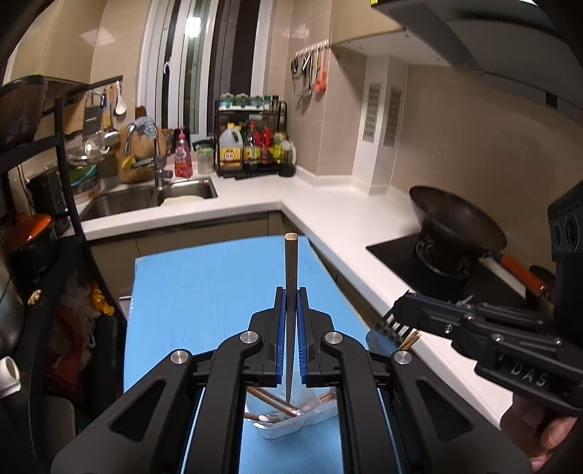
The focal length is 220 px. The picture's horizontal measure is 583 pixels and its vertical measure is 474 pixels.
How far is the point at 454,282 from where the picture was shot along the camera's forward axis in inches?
19.63

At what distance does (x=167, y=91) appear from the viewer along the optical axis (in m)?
0.961

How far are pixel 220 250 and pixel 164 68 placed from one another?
119.0 cm

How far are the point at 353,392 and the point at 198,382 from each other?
54 millimetres

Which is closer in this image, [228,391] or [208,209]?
[228,391]

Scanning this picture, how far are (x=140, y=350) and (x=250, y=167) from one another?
40.71 inches

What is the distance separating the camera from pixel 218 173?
111.0 cm

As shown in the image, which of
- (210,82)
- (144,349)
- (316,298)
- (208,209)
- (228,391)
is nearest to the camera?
(228,391)

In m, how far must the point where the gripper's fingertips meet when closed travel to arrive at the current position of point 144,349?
0.402

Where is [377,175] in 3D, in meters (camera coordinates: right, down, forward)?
(0.414, -0.299, 1.001)

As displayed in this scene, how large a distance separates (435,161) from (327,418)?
3.237ft

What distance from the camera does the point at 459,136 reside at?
0.645m

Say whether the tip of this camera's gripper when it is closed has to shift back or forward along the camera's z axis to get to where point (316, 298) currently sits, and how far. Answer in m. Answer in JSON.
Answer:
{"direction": "forward", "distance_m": 0.379}

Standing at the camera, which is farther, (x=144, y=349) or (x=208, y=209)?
(x=208, y=209)

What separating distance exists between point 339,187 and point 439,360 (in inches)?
36.37

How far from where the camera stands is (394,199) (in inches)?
40.50

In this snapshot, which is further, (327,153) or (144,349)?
(327,153)

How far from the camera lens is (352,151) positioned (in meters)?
1.041

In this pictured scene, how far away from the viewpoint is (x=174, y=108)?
3.389 feet

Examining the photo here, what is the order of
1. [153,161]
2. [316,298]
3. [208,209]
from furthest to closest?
[153,161]
[208,209]
[316,298]

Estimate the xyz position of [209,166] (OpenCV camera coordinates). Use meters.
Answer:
(-0.471, -0.404, 1.180)

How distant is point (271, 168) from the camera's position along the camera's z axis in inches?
47.47

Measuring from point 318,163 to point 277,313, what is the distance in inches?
39.05

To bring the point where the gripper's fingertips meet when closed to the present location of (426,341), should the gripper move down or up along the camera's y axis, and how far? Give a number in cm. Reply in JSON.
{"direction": "down", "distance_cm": 17.0}

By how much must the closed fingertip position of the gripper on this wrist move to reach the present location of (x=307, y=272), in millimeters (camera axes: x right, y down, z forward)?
(42, 58, 457)

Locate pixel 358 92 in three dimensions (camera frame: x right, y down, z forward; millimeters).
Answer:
(319, -691, 874)

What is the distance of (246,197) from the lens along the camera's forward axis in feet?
2.914
